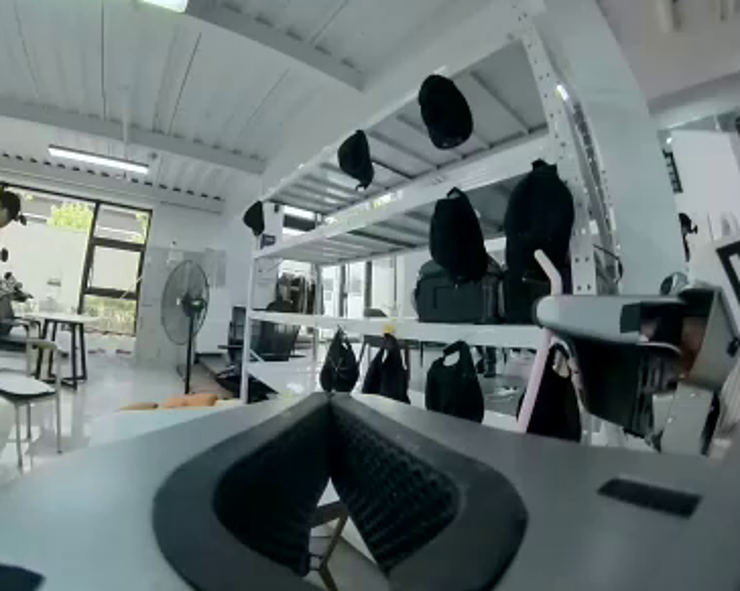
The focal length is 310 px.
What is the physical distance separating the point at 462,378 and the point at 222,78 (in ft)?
8.992

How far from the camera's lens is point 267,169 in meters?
3.418

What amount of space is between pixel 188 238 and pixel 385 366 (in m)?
4.588

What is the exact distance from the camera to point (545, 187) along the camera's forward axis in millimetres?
640

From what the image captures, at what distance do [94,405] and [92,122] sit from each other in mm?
2915

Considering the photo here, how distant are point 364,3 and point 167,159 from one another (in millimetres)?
3235

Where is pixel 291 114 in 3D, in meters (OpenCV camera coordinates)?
(-0.726, -1.755, 2.588)

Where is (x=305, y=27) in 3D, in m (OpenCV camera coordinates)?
(-0.375, -1.798, 1.567)

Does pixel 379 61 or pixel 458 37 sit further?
pixel 379 61

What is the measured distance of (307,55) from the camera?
1713mm

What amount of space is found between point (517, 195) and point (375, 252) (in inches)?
51.86

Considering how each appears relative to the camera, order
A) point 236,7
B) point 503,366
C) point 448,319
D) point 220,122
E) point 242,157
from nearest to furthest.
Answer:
point 448,319, point 236,7, point 220,122, point 242,157, point 503,366

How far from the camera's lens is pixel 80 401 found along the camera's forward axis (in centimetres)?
215.5

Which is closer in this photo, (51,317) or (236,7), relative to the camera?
(236,7)

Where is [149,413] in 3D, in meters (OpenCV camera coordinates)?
(-0.755, 0.446, 0.903)

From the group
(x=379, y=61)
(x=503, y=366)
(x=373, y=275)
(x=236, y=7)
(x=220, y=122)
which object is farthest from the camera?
(x=373, y=275)

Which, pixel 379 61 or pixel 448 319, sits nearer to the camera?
pixel 448 319

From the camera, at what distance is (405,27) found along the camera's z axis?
1.625 metres

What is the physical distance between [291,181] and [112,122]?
253.8cm

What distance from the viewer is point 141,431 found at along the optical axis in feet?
2.500

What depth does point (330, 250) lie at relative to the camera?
6.215 feet

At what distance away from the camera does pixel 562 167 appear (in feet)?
2.215

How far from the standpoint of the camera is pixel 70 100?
5.771 ft
